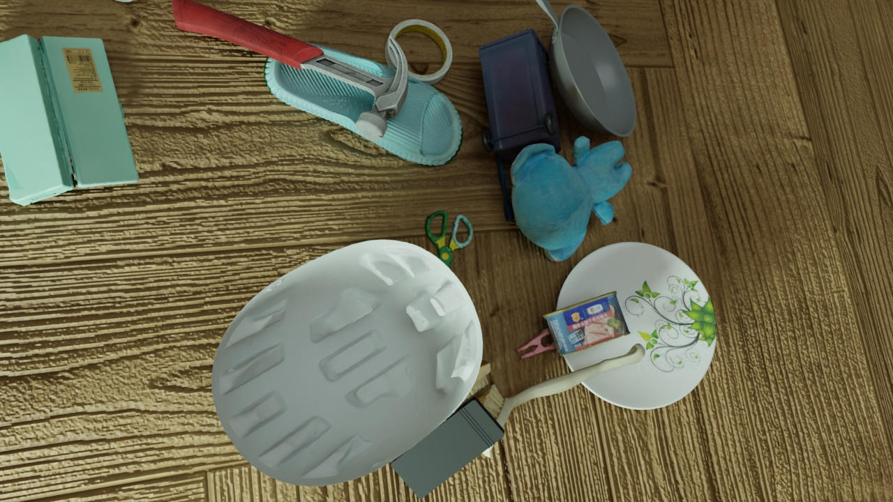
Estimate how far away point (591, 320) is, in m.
0.811
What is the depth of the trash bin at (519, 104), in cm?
87.0
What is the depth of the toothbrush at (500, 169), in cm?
90.3
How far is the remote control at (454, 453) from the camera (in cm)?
76.1
